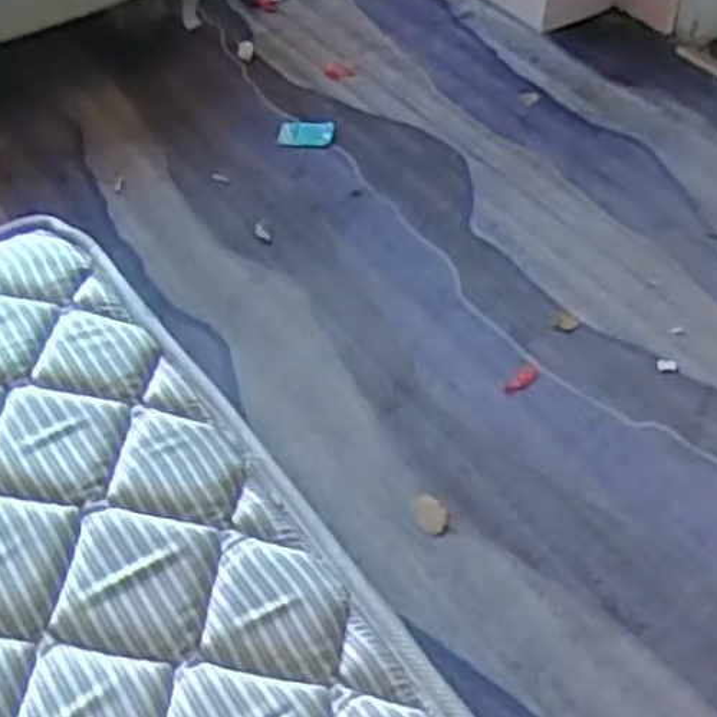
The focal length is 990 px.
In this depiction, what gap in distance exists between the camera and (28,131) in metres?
2.073

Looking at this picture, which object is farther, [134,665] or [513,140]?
[513,140]

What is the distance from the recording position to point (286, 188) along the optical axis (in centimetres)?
188.6

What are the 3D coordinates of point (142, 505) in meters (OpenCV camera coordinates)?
(-0.162, 0.110, 0.739)

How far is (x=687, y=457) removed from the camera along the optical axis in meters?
1.468

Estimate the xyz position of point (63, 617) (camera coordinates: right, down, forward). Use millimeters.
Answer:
(-204, 179, 674)

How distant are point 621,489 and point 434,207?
67.4 centimetres

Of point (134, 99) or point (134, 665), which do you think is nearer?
point (134, 665)

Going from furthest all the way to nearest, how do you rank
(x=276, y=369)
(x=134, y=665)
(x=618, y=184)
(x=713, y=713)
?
(x=618, y=184), (x=276, y=369), (x=713, y=713), (x=134, y=665)

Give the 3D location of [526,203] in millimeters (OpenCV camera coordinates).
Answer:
(317, -292, 1891)

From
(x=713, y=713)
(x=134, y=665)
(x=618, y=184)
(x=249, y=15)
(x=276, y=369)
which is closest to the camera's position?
(x=134, y=665)

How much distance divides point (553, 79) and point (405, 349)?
0.851 m

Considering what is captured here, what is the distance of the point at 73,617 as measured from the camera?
0.674 m

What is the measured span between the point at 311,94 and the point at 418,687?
1.587 m

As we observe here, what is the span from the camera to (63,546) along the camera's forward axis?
2.337 ft

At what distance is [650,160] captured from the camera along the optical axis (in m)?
1.996

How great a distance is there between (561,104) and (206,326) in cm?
94.4

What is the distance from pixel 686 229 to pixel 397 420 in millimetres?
749

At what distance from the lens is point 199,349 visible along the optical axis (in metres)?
1.590

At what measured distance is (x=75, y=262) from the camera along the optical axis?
941 millimetres

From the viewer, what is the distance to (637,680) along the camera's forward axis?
121.0 cm

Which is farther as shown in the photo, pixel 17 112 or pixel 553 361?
pixel 17 112

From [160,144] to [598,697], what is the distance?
127.3 centimetres
